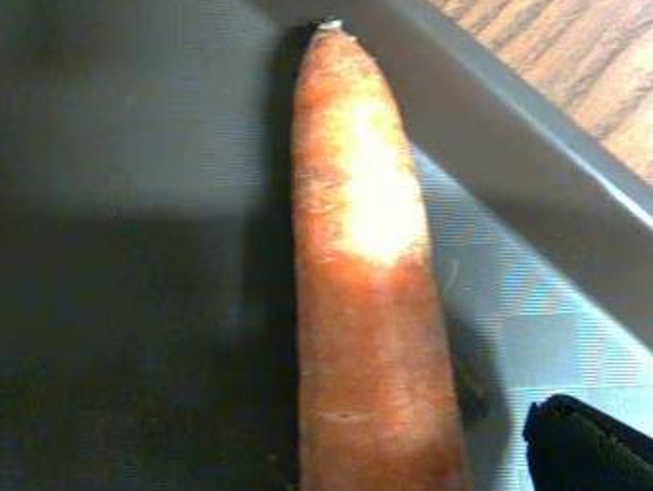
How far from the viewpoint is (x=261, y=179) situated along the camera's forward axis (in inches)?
4.32

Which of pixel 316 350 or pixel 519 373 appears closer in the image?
pixel 316 350

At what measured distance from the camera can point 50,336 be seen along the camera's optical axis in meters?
0.105

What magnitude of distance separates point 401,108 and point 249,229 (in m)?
0.034

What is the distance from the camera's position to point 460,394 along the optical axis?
0.112m

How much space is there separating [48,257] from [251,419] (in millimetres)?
46

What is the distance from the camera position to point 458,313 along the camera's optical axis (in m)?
0.112

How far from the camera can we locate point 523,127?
0.100 m

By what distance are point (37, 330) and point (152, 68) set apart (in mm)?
51

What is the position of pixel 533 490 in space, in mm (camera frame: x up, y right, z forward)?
(-41, 34, 113)

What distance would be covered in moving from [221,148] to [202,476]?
2.25 inches

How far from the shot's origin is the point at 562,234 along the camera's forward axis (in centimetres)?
11.0

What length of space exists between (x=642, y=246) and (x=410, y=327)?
0.136 ft

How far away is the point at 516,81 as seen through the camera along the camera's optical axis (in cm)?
10.0

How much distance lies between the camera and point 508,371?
113 mm

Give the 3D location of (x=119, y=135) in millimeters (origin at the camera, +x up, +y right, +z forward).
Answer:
(20, -37, 107)

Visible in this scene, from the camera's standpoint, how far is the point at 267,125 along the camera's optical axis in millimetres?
110

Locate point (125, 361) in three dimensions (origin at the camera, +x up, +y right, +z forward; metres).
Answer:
(-0.020, -0.035, 0.107)

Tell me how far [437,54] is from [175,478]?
0.083 metres
